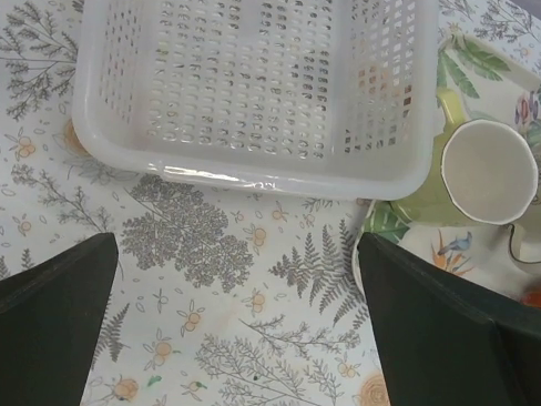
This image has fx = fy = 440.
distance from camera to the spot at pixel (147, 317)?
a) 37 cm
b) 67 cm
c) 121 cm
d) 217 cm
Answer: a) 37 cm
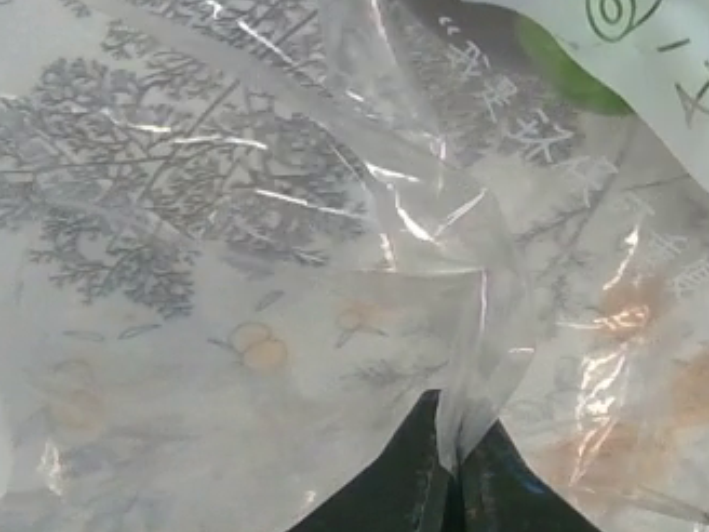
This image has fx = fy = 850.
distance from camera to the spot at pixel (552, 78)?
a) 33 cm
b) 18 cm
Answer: b) 18 cm
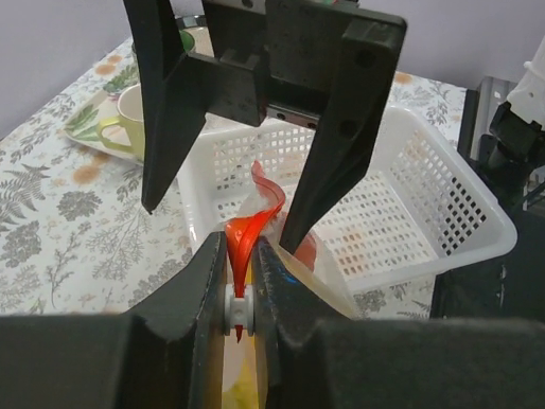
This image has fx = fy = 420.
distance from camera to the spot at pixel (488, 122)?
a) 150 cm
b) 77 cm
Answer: b) 77 cm
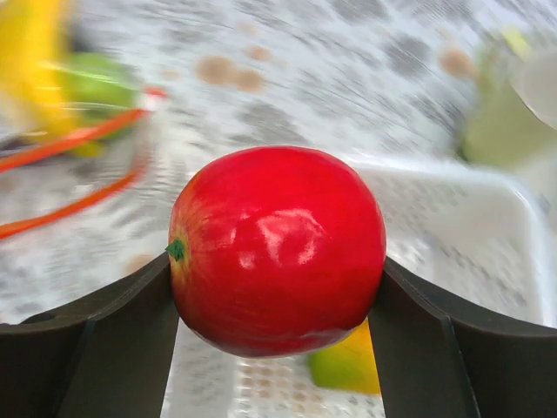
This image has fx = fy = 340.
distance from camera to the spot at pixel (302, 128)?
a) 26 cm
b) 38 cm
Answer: b) 38 cm
